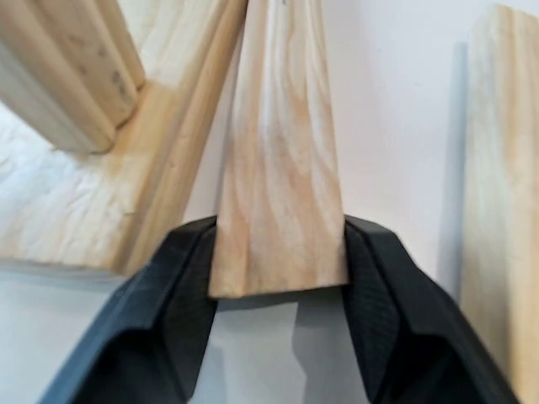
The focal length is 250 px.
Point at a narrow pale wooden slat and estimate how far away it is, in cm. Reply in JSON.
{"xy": [281, 151], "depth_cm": 9.1}
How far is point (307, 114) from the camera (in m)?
0.10
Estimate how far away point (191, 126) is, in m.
0.10
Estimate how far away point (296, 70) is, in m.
0.11
